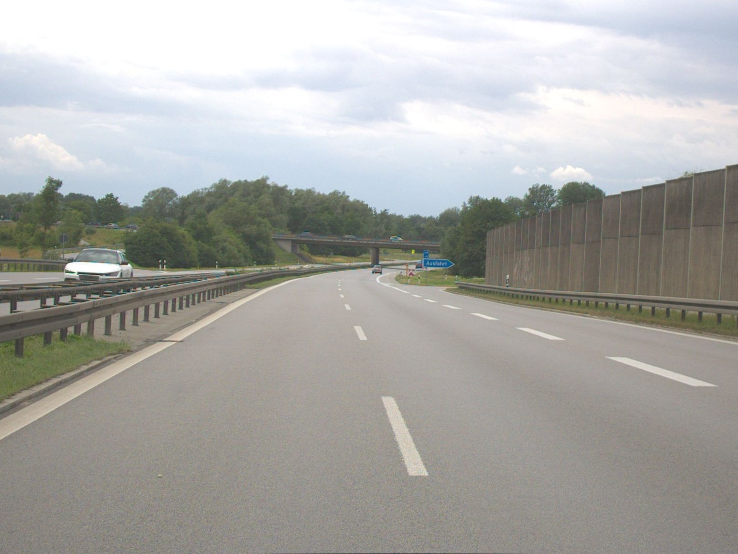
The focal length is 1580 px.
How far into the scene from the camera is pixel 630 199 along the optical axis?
61.8m

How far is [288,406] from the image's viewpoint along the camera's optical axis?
1630 centimetres

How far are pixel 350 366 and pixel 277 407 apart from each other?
6184 mm

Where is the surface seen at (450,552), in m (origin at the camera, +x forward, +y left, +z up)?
(8.29, -0.43, -1.43)

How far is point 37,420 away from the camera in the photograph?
14.6 metres

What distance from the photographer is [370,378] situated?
20210 millimetres

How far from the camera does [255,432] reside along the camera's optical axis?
13.9 meters

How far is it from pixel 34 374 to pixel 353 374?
4569mm

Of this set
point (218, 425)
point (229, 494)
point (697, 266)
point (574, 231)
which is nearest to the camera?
point (229, 494)

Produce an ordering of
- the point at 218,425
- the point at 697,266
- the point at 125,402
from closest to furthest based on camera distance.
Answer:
the point at 218,425 < the point at 125,402 < the point at 697,266

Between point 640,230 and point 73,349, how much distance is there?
40.2 m

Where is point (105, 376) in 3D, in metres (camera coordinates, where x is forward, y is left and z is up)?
(19.36, 3.22, -1.21)

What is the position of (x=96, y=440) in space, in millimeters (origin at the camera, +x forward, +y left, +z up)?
(13129, 2257, -1342)

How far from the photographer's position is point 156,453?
12.3 meters

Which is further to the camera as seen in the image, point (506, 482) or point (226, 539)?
point (506, 482)

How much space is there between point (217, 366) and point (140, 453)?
9.68 metres

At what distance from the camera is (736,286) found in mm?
44414

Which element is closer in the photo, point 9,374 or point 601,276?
point 9,374

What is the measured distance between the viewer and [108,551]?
329 inches

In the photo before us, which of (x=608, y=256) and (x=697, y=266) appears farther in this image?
(x=608, y=256)

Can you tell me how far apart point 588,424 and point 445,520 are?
5858mm

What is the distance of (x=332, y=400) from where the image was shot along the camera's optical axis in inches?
673

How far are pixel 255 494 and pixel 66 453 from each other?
99.4 inches
